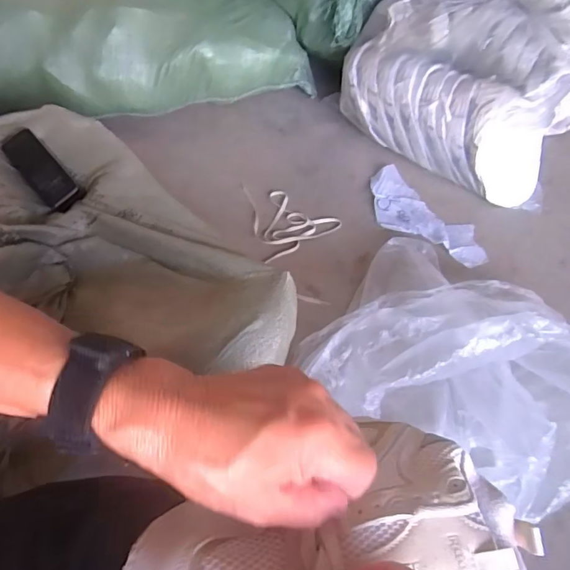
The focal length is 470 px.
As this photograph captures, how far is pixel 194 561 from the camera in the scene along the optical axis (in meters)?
0.232

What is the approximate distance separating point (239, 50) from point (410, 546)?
1079 mm

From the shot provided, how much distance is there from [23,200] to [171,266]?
25.3cm

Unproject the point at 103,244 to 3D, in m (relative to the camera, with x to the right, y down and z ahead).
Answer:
(-0.270, -0.060, 0.697)

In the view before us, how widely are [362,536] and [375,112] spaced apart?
0.918 m

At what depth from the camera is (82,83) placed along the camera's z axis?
1067mm

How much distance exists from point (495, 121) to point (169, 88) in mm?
713

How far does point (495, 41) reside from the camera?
0.820m

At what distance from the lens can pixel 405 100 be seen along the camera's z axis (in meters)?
0.932

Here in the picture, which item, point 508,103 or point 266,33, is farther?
point 266,33

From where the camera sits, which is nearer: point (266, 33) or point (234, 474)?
point (234, 474)

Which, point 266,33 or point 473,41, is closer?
point 473,41

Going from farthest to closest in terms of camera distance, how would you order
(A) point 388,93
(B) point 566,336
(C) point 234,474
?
(A) point 388,93, (B) point 566,336, (C) point 234,474

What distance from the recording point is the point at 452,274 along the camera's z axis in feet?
2.853

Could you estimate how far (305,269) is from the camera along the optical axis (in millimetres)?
878

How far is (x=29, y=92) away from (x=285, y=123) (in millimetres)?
591

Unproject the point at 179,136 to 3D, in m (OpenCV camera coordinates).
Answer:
(-0.263, -0.372, 1.173)

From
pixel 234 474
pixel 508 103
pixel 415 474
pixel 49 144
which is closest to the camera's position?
pixel 234 474

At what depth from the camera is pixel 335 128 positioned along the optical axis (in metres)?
1.130

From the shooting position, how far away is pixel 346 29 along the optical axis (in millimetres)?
1049

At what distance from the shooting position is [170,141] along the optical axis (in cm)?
116.7

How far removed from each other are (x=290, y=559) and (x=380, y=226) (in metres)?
0.763

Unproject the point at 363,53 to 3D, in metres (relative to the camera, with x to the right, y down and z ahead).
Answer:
(0.169, -0.500, 1.012)
